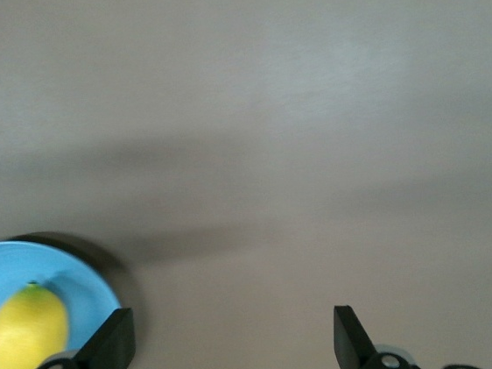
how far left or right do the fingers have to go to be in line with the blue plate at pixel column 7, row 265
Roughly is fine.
left: 10 inches
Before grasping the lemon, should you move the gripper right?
no
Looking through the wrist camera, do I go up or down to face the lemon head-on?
down
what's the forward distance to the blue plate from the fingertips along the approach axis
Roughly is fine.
7 inches
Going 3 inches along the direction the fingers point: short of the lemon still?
yes
